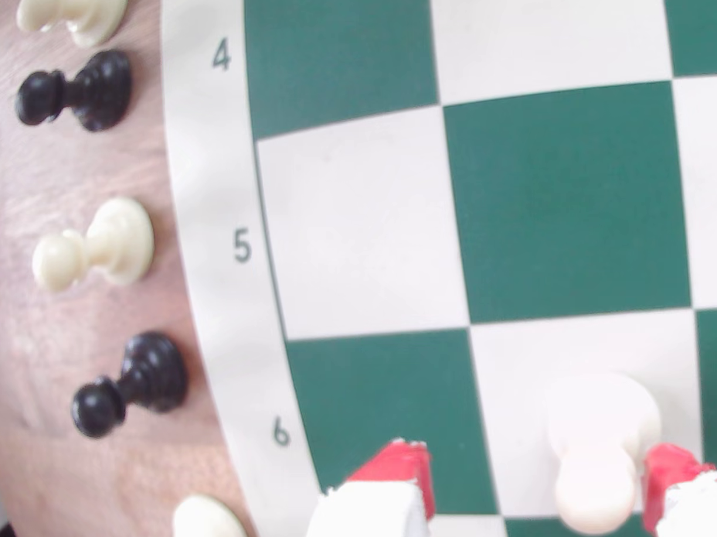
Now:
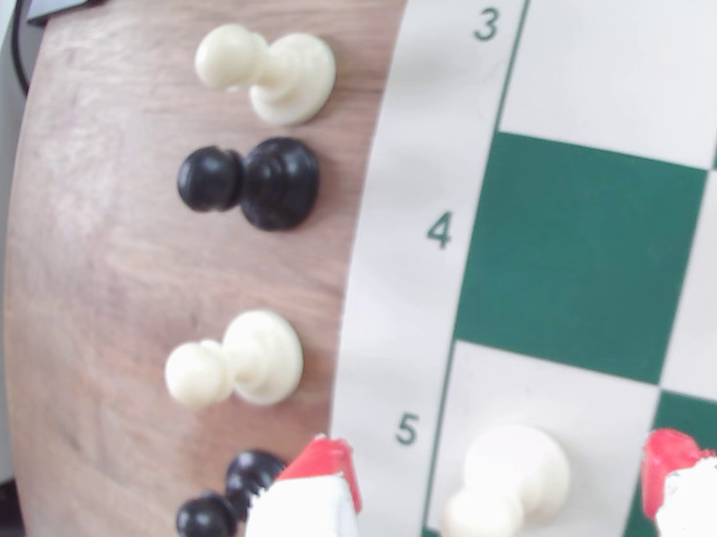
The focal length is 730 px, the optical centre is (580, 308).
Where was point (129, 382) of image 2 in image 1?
[43, 332]
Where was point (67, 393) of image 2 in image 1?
[7, 376]
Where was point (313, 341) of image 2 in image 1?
[156, 207]
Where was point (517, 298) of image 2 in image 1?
[295, 85]
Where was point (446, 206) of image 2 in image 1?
[224, 38]
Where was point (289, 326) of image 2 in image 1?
[135, 204]
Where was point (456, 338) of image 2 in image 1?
[257, 144]
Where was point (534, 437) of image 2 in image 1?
[344, 206]
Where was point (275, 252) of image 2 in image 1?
[114, 147]
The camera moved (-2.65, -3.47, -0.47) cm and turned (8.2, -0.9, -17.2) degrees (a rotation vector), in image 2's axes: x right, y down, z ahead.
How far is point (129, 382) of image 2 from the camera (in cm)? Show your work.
Match in image 1: (43, 332)
Lens distortion: too large to triangulate
Depth by eye ≈ 14.5 cm
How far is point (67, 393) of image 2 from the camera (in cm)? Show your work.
Match in image 1: (7, 376)
Lens distortion: too large to triangulate
Depth by eye ≈ 15.1 cm
